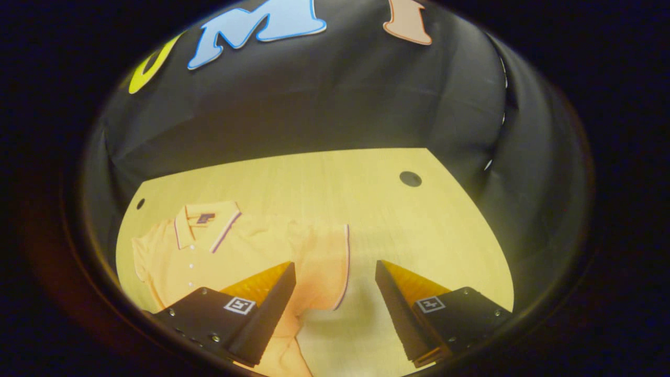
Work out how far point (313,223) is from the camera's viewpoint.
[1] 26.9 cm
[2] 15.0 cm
1
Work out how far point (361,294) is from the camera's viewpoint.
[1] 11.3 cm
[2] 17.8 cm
2
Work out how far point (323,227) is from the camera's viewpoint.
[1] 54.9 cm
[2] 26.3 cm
2
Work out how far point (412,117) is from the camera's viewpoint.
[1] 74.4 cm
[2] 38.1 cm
2
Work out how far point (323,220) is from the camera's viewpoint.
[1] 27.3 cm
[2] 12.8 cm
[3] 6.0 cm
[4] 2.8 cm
1
